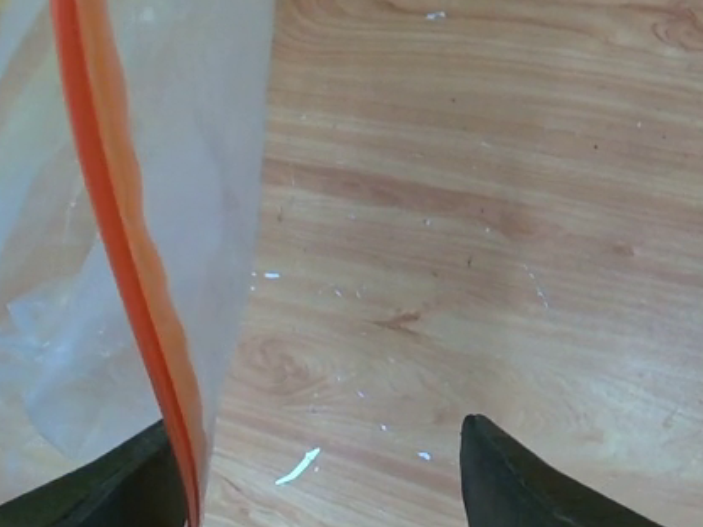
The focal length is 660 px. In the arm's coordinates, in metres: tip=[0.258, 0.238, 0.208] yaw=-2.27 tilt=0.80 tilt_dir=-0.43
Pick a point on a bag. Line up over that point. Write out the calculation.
Bag: pixel (43, 156)
Spot straight below the gripper: (444, 345)
Offset right in the image ≈ -0.235 m
Offset up in the image ≈ 0.105 m
Image right, in the arm's axes = (cos(yaw), sin(yaw)) = (cos(-2.27), sin(-2.27)) = (-0.644, -0.765)
Image up, in the arm's axes = (-sin(yaw), cos(yaw)) = (0.765, -0.644)
Move = offset right · image right + offset up · image up = -0.235 · (-0.644, -0.765) + 0.105 · (0.765, -0.644) = (0.232, 0.112) m
New position = tip + move = (0.258, 0.238) + (0.232, 0.112) = (0.490, 0.350) m
Length of the move = √(0.232² + 0.112²) = 0.258 m
Lined up already (within 0.02 m)? 0.258 ≥ 0.02, so no
